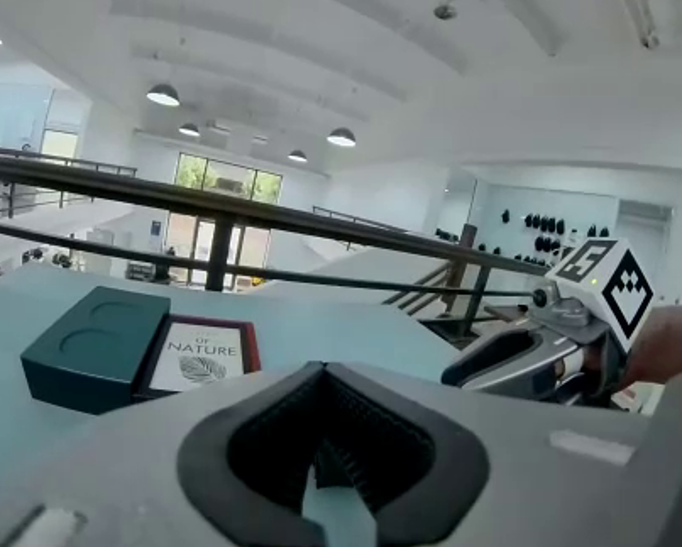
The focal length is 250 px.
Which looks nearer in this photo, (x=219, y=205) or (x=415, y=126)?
(x=219, y=205)

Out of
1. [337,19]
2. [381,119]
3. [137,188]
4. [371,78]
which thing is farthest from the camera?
[381,119]

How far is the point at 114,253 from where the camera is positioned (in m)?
0.612

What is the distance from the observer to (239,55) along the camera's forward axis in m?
3.237

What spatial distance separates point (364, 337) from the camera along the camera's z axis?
683 mm

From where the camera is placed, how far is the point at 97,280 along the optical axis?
49.5 centimetres

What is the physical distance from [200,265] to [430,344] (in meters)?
0.750

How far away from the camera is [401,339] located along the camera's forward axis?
28.60 inches

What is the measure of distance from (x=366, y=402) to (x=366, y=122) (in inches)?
249.42

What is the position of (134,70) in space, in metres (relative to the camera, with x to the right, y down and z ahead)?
(-3.987, -3.890, 3.074)

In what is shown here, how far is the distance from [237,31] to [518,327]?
484.4 cm

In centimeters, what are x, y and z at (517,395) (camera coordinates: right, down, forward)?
(14.1, 10.0, 17.9)

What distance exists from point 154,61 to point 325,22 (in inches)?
131.58

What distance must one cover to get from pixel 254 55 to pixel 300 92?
126.6cm

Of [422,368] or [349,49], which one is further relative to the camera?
[349,49]

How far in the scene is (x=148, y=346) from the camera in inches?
11.58

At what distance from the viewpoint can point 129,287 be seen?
1.733ft

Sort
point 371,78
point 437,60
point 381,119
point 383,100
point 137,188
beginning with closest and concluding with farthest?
point 137,188 < point 437,60 < point 371,78 < point 383,100 < point 381,119

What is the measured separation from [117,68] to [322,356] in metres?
5.848

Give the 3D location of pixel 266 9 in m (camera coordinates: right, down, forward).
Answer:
(-0.954, -3.633, 2.332)

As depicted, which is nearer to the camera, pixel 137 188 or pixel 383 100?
pixel 137 188

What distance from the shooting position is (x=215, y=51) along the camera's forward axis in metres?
3.097

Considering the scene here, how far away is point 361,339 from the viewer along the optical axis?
667mm
